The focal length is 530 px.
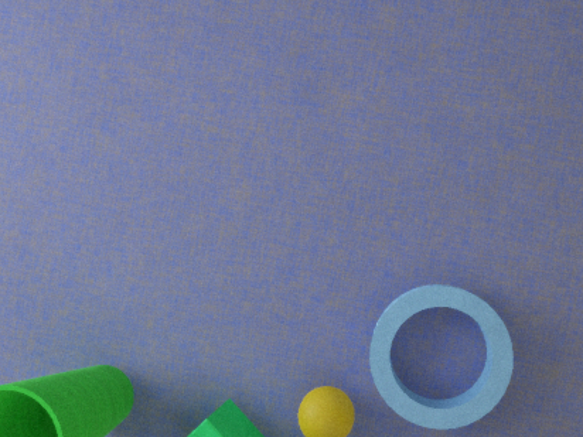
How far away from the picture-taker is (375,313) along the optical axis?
41.2 cm

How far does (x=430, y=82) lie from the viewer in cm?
41.4

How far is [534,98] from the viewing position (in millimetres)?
398

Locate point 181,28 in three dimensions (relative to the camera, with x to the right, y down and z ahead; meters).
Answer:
(-0.087, -0.155, 0.457)

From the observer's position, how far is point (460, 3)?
0.413 meters

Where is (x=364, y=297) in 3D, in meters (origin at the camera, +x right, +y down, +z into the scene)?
(0.059, 0.063, 0.415)

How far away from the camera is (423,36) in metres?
0.418

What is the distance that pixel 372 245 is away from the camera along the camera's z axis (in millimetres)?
416

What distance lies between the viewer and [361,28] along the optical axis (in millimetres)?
428

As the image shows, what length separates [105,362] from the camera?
0.453 metres

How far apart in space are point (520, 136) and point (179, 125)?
27.5 cm

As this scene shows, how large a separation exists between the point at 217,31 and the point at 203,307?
0.225 m

